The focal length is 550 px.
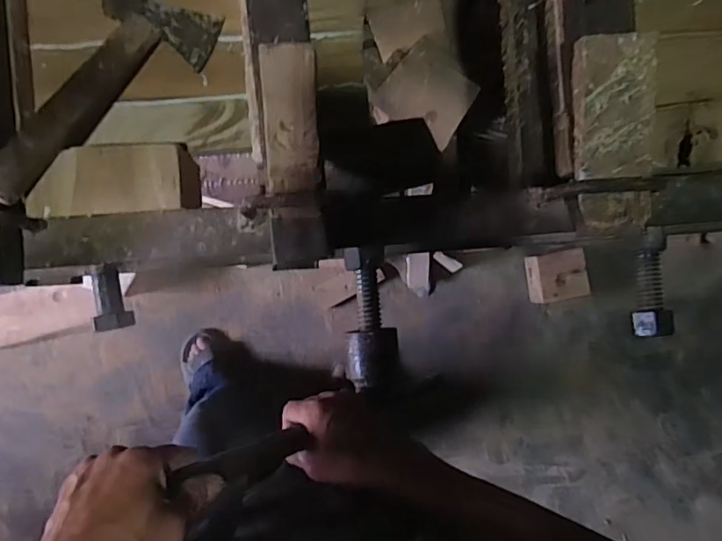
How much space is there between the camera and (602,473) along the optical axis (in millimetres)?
1376

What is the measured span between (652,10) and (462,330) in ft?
2.795

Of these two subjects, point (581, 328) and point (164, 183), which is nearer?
point (164, 183)

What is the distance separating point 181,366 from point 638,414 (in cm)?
113.8

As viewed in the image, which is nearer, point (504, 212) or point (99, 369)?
point (504, 212)

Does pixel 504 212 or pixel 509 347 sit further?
pixel 509 347

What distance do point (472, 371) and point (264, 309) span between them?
547mm

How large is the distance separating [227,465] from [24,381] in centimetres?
110.3

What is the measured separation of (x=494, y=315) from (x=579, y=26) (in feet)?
3.098

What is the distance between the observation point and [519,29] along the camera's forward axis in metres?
0.703

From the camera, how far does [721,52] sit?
0.660 meters

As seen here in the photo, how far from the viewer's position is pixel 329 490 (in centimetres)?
46.8

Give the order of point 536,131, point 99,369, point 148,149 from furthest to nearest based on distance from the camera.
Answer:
point 99,369
point 536,131
point 148,149

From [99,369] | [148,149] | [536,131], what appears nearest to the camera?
[148,149]

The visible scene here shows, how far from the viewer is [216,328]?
1.353 meters

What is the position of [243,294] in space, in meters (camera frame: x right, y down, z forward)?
(-0.286, 0.059, 1.333)

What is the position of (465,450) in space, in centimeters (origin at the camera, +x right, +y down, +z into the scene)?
(26.5, 45.6, 138.2)

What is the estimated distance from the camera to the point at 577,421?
4.522 ft

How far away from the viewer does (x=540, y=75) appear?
0.673 metres

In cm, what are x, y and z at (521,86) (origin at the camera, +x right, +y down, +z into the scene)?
(20.8, -23.9, 71.0)

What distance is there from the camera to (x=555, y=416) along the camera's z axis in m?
1.389

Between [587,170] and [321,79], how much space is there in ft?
1.008

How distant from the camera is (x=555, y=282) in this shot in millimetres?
1290
